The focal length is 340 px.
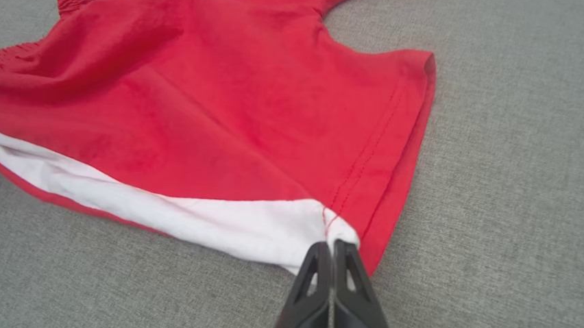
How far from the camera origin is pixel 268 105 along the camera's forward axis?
0.624 feet

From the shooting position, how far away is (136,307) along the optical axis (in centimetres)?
16.8

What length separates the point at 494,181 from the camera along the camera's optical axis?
0.482ft

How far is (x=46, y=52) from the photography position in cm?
22.6

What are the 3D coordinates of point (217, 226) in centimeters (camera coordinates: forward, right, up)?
(15.2, -3.3, -2.8)

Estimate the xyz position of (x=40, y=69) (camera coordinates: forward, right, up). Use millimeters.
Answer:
(226, -149, 55)

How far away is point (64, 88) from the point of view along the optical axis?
224 millimetres

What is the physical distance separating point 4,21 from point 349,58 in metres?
0.376

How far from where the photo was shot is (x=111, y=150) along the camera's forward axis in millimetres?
195

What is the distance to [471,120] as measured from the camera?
6.67 inches

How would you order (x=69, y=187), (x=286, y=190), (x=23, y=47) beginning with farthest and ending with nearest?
(x=23, y=47)
(x=69, y=187)
(x=286, y=190)

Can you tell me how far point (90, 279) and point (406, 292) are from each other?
167 mm

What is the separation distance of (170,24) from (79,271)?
0.158 m

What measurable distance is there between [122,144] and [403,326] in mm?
170

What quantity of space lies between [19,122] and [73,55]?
0.174ft

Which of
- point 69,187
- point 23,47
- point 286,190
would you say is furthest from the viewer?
point 23,47

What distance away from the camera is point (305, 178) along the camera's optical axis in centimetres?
16.2

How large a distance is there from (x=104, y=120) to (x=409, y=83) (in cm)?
17.2

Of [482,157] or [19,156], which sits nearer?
[482,157]

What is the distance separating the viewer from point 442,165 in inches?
6.25

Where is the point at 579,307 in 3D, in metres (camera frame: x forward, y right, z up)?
(0.109, 0.109, -0.053)

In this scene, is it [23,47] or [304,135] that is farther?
[23,47]

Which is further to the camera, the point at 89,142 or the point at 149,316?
the point at 89,142
